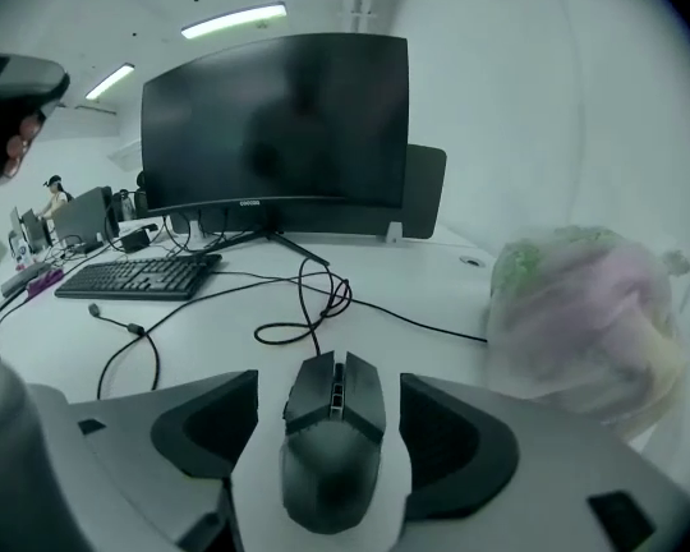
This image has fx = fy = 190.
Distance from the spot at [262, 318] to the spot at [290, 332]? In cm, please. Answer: approximately 4.6 centimetres
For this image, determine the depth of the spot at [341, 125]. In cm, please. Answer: approximately 31.6 centimetres
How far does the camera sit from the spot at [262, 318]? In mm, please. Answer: approximately 225 millimetres
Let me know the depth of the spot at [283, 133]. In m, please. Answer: approximately 0.315 metres
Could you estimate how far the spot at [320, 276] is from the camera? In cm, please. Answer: approximately 33.2 centimetres
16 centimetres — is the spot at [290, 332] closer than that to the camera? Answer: no
